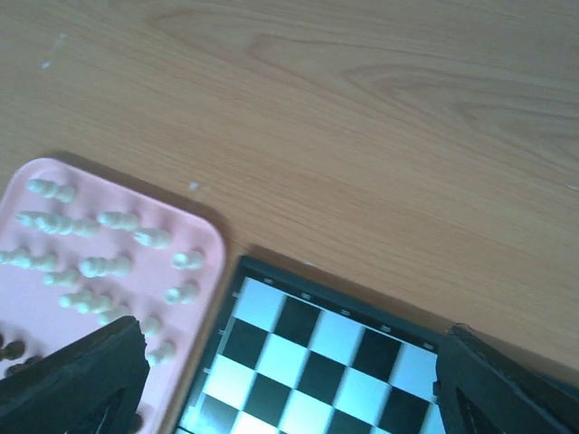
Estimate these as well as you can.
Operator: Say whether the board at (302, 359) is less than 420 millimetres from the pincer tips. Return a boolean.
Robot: True
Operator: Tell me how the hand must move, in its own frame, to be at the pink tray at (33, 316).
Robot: Left: 237 millimetres, down: 148 millimetres, forward: 171 millimetres
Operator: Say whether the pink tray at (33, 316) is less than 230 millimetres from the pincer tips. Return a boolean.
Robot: False
